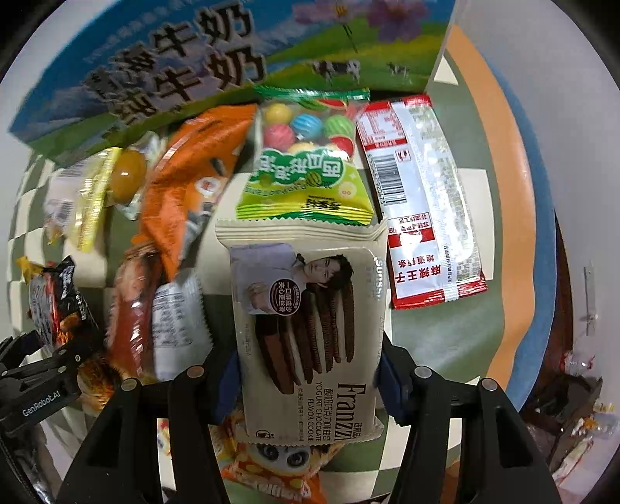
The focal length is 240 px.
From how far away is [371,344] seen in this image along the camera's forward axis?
0.085 metres

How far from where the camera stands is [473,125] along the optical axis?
0.130m

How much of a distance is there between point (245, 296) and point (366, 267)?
0.045m

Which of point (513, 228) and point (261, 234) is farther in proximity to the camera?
point (513, 228)

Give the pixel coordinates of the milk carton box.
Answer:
(174,69)

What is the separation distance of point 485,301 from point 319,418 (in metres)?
0.127

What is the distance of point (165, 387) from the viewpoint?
6.8 centimetres

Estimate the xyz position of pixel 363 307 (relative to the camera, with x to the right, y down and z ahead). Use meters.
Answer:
(0.020, 0.016, 0.085)

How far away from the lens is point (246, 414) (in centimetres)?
8.7

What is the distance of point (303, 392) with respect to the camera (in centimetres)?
8.6

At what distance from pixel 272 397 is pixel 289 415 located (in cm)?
1.1

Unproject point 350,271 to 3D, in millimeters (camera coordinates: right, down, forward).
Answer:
(15, 3, 84)

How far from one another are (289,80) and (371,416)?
19.6cm

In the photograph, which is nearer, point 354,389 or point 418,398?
point 418,398

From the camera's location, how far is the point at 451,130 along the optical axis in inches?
5.14

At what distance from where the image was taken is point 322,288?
0.085m

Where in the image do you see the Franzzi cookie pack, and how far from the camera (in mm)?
(306, 330), 85 mm

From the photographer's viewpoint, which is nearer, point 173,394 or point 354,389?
point 173,394

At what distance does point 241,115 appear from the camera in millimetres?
128
